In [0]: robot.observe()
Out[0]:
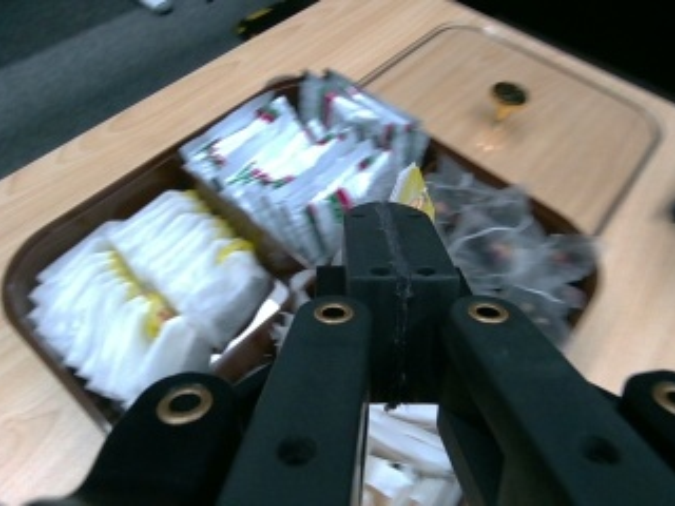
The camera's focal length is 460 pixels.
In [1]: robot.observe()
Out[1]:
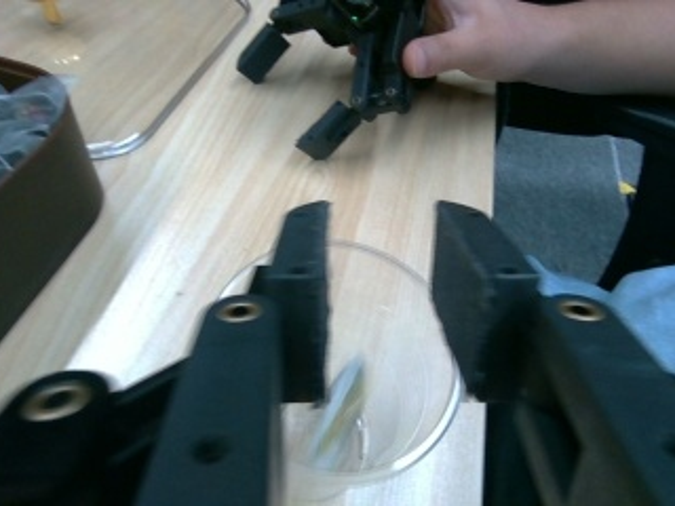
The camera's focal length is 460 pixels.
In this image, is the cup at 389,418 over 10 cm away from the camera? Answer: Yes
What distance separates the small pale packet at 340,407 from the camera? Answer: About 20.7 cm
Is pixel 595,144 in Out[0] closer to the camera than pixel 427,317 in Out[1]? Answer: No
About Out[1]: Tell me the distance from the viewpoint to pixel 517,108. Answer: About 42.0 cm
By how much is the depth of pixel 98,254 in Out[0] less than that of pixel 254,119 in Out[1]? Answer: 5.1 cm
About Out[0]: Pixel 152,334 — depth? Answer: About 25.3 cm
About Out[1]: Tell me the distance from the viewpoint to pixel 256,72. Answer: About 33.9 cm
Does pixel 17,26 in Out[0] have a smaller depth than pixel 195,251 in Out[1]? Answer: No
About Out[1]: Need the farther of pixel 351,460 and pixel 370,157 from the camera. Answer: Pixel 370,157
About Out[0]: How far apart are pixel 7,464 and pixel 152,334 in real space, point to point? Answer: About 10.2 cm
